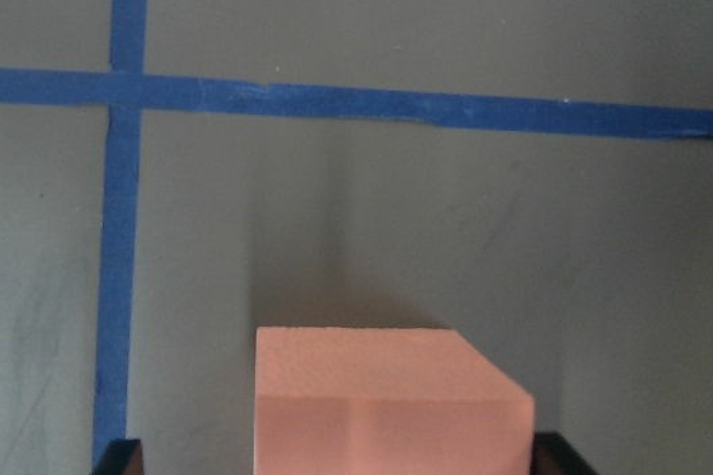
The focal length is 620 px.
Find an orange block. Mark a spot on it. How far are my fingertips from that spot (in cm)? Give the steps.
Where the fingertips would meet: pixel (331, 453), depth ≈ 16.0 cm
Orange block: pixel (393, 437), depth ≈ 13.1 cm
Ahead = object depth - fingertip depth = 13.1 - 16.0 = -2.9 cm
Right of the fingertips ≈ 1.1 cm
Down from the fingertips ≈ -1.4 cm
Distance = √(ahead² + right² + down²) = √((-2.9)² + 1.1² + (-1.4)²) = 3.4 cm
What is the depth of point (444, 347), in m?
0.17
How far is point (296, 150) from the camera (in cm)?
18.3
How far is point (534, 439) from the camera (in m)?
0.14
